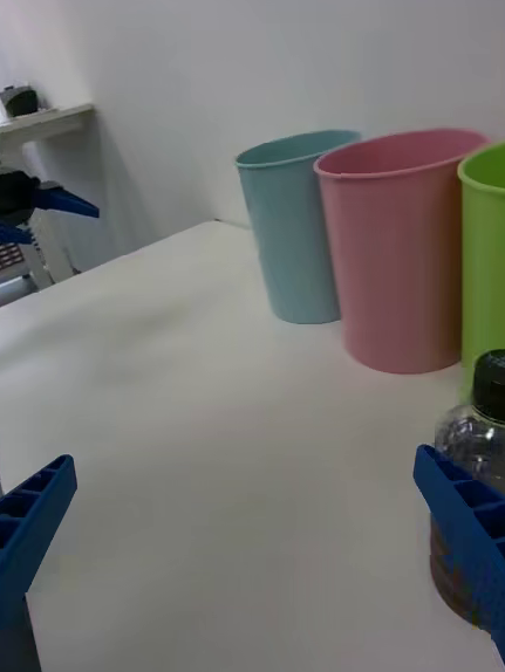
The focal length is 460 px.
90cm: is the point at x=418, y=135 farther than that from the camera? nope
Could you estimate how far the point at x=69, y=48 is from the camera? approximately 141.2cm
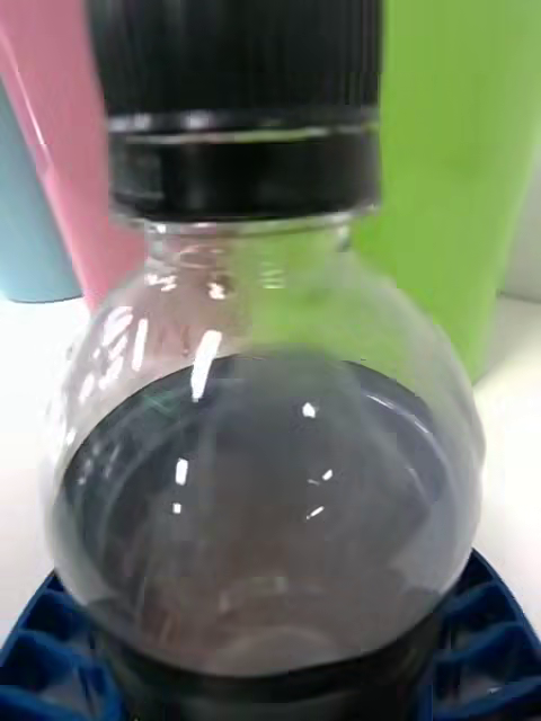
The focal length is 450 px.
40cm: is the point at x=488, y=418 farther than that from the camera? nope
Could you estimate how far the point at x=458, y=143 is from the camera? approximately 16.6cm
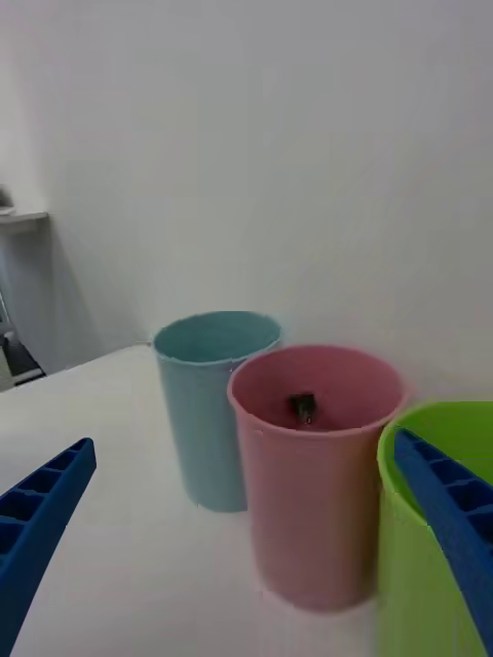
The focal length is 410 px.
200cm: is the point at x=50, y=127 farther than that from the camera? nope
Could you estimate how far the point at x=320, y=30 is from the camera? approximately 45.7cm
